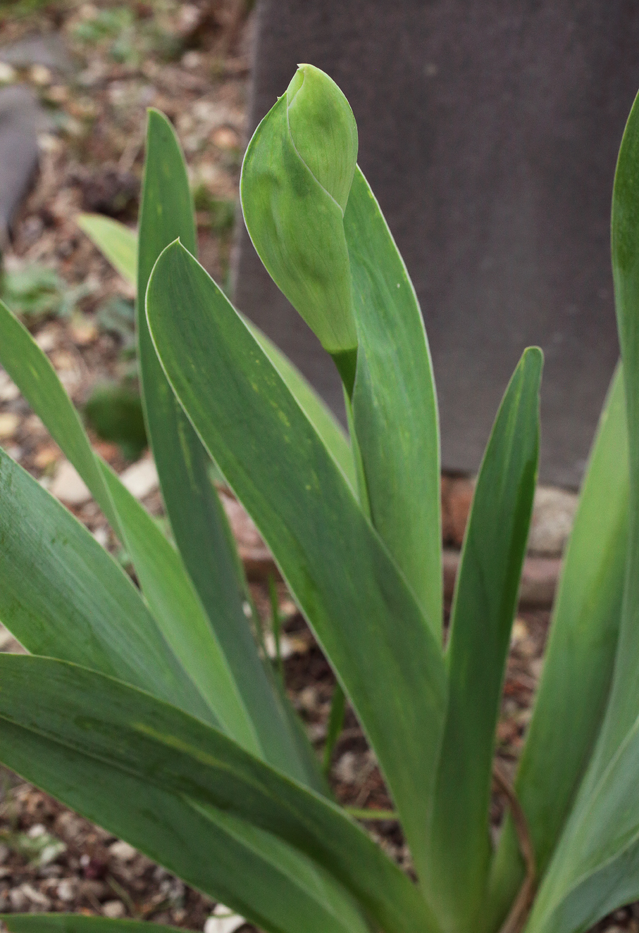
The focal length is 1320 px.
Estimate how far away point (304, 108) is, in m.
0.307
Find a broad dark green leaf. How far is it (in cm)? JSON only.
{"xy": [193, 470], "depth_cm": 43.2}
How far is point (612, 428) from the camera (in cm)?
49.4
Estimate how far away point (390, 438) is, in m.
0.401
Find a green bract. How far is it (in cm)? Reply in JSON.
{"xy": [305, 201], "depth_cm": 31.8}
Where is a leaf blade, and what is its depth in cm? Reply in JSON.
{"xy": [306, 523], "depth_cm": 39.9}
